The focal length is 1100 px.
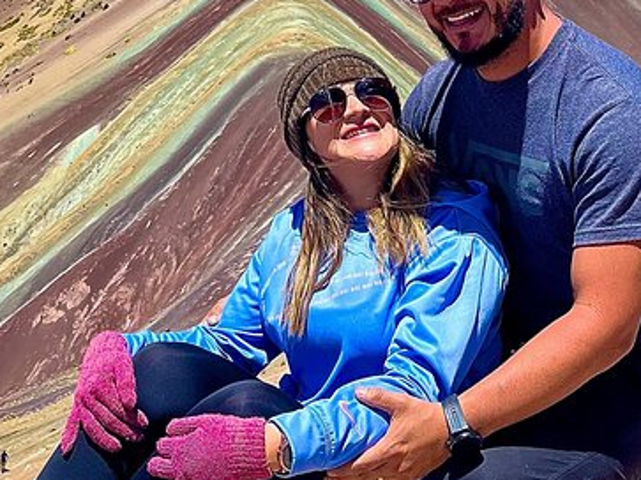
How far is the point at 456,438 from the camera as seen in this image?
8.63 feet

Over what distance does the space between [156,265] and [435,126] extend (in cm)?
814

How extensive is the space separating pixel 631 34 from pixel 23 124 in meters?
23.6

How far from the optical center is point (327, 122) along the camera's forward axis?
3029mm

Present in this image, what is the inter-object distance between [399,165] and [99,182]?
34.9ft

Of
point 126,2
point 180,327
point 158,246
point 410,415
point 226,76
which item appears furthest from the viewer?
point 126,2

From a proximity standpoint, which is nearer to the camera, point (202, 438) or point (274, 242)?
point (202, 438)

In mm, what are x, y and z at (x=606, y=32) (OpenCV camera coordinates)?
(8605, -6272, 33767)

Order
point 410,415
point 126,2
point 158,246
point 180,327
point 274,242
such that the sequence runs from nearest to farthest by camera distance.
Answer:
1. point 410,415
2. point 274,242
3. point 180,327
4. point 158,246
5. point 126,2

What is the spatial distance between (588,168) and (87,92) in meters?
14.0

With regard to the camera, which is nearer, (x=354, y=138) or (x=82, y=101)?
(x=354, y=138)

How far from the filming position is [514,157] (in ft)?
9.49

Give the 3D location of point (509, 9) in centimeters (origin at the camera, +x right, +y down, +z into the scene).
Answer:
(48, -58, 281)

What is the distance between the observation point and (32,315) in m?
11.0

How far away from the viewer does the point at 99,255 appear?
448 inches

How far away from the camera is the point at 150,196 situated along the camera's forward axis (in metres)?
12.1

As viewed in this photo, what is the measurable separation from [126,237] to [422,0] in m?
8.93

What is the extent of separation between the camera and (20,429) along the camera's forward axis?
343 inches

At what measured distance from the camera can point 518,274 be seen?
2.99m

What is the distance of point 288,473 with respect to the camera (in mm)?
2627

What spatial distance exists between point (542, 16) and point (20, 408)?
7.79m

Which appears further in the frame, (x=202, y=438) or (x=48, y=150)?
(x=48, y=150)

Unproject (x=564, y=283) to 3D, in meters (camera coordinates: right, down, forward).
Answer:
(0.62, 0.11, 2.88)
